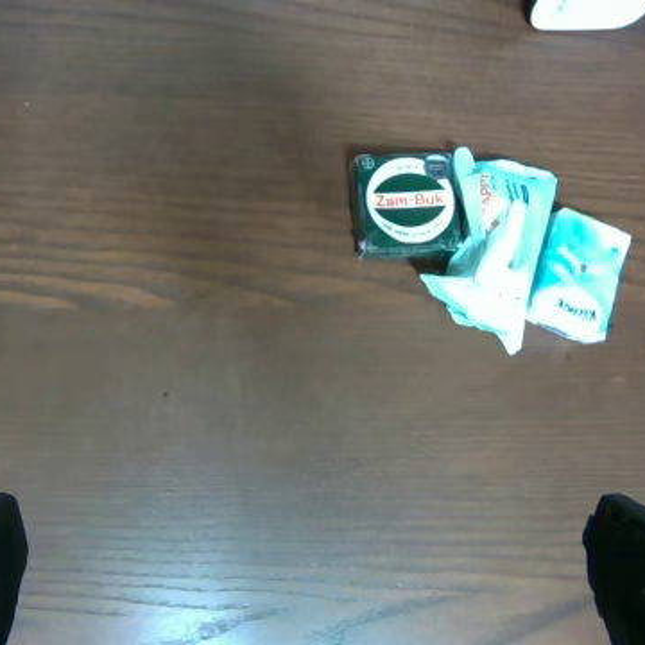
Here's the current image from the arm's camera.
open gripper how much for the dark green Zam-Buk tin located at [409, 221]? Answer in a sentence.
To grasp the dark green Zam-Buk tin located at [409, 221], the gripper must open about 6.5 cm.
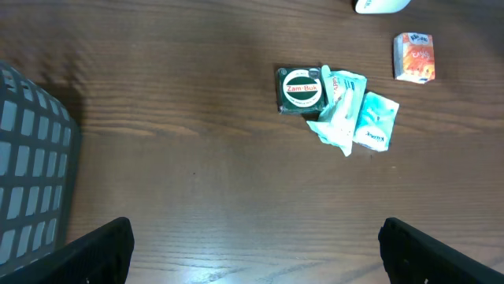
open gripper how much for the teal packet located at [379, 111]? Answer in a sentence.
To grasp the teal packet located at [379, 111], the gripper must open about 5.0 cm.
